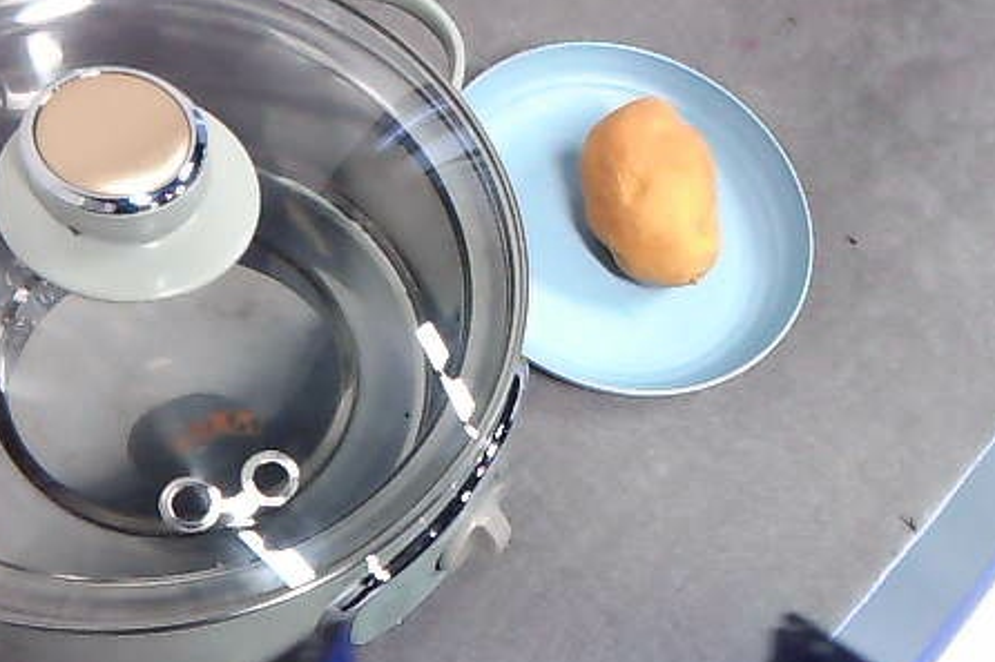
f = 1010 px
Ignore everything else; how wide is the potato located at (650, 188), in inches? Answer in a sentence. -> The span of the potato located at (650, 188) from edge to edge is 2.5 in.
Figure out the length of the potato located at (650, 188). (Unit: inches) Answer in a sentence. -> At full length, the potato located at (650, 188) measures close to 3.6 in.
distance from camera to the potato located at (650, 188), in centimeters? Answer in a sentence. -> The distance from the camera to the potato located at (650, 188) is 47.1 cm.
